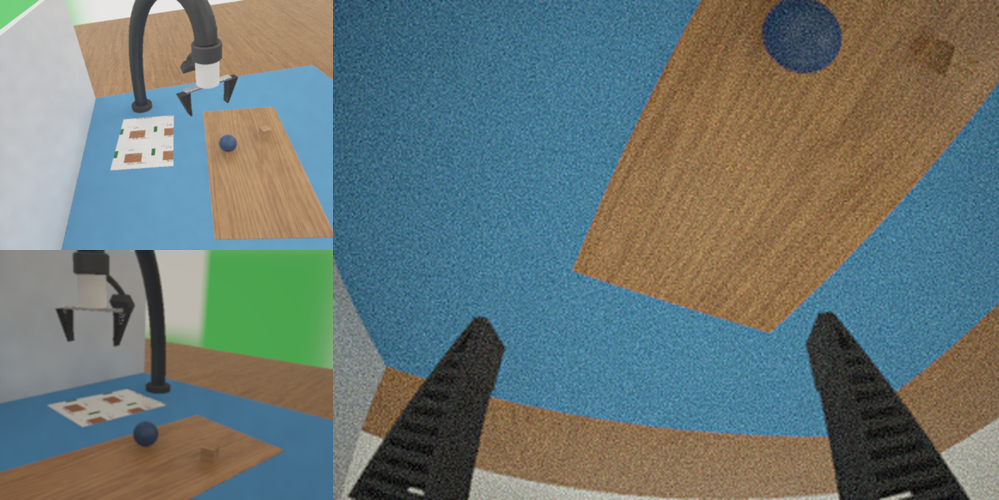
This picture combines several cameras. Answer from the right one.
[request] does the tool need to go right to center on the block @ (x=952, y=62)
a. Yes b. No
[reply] a.
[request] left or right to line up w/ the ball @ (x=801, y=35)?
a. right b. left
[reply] a.
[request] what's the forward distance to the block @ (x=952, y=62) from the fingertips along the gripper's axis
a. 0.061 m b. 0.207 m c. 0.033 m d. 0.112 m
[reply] b.
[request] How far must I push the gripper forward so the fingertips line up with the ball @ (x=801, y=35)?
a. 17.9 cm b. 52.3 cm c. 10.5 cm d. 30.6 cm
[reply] a.
